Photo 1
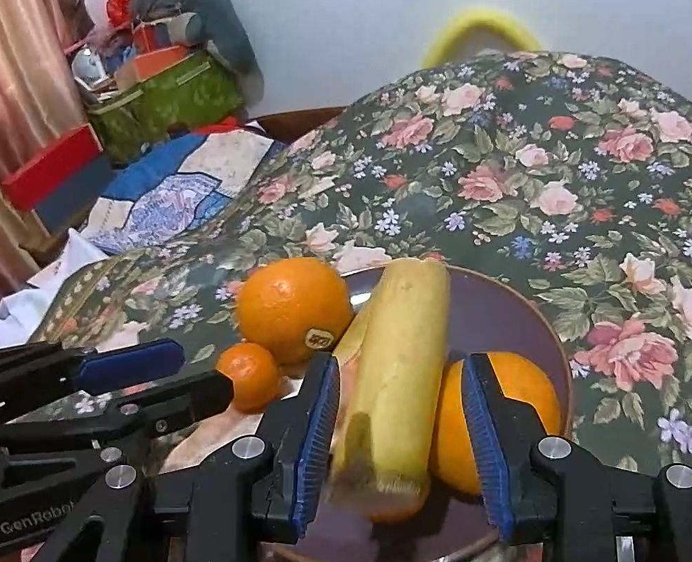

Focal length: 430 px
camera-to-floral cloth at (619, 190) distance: 321 mm
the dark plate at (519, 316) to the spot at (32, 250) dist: 1192 mm
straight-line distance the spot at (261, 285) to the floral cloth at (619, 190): 312 mm
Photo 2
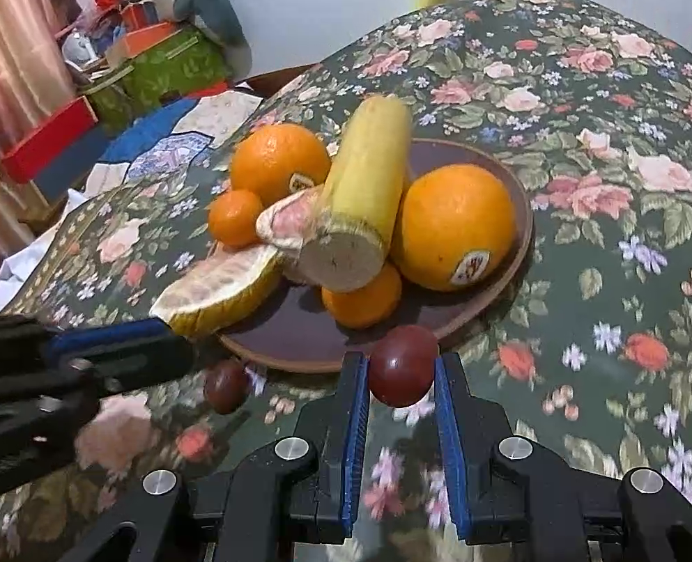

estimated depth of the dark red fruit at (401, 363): 115 mm
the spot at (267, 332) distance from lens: 221 mm
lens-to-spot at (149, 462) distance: 184 mm
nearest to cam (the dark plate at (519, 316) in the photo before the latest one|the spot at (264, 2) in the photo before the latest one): the dark plate at (519, 316) in the photo before the latest one
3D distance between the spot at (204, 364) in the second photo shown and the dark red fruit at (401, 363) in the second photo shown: 145 mm
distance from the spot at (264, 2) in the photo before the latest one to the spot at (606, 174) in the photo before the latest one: 1470 mm
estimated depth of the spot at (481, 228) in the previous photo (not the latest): 336 mm
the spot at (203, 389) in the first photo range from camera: 162 mm
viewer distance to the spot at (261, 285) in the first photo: 231 mm
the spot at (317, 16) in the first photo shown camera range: 1314 mm
